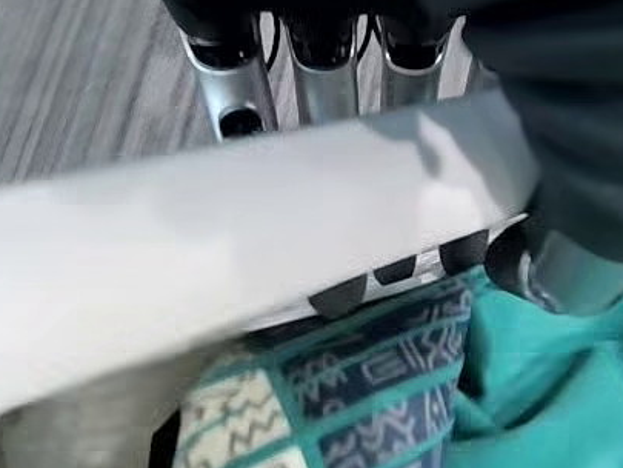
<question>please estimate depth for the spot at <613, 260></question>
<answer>about 79 mm</answer>
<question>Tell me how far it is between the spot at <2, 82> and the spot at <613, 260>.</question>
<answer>about 601 mm</answer>
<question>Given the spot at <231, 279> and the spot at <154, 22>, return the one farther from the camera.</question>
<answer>the spot at <154, 22></answer>
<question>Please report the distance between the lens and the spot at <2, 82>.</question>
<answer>about 532 mm</answer>
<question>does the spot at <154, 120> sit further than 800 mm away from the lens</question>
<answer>no</answer>
